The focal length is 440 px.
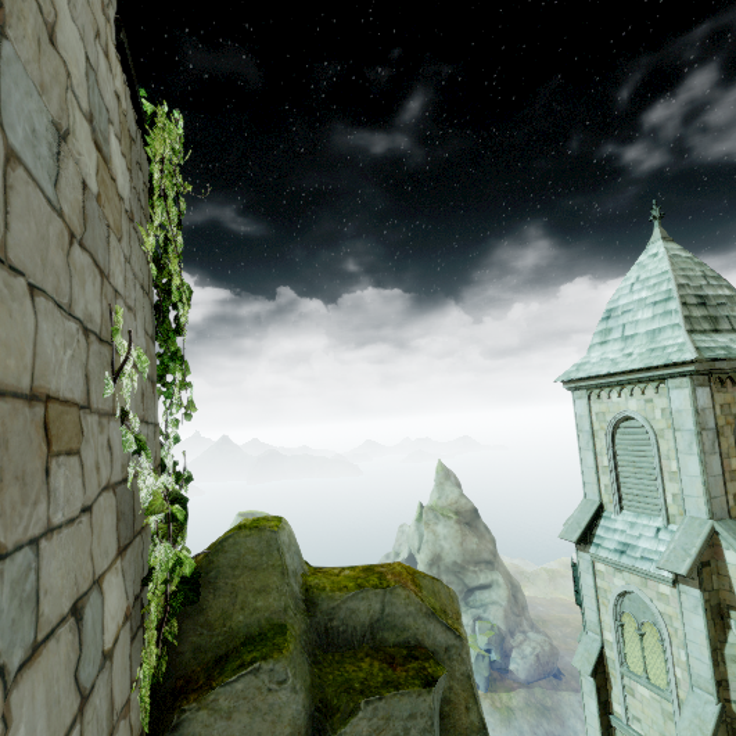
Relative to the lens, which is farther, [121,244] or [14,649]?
[121,244]

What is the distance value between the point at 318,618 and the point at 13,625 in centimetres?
237

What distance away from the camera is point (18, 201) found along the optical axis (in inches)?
52.0

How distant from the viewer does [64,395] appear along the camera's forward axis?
1.59m

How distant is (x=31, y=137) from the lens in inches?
57.1

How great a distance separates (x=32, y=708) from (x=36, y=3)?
2.24m

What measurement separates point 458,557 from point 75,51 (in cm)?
7440

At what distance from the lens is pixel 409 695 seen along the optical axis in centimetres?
269

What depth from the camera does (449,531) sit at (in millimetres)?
69398

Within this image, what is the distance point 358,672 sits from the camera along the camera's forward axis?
286 centimetres

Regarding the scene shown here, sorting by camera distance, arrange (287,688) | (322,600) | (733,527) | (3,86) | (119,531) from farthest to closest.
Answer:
(733,527), (322,600), (287,688), (119,531), (3,86)

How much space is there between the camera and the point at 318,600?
10.3 feet

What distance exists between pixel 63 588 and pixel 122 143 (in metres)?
2.81

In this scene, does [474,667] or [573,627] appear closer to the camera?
[474,667]

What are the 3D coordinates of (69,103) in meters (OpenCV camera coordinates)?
(-1.25, -1.11, 1.90)

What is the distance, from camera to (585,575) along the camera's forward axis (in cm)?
1693

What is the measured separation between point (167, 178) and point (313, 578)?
348 cm

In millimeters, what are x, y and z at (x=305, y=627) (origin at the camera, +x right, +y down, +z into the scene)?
(-441, 1829, 3026)

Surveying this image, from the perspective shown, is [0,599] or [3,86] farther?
[3,86]

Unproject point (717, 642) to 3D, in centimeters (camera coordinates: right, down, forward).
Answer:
(1019, 805, 1274)

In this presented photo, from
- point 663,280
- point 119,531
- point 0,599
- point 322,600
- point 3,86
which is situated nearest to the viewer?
point 0,599

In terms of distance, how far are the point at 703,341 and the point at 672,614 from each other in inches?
340

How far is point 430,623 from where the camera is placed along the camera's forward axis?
3.27 metres
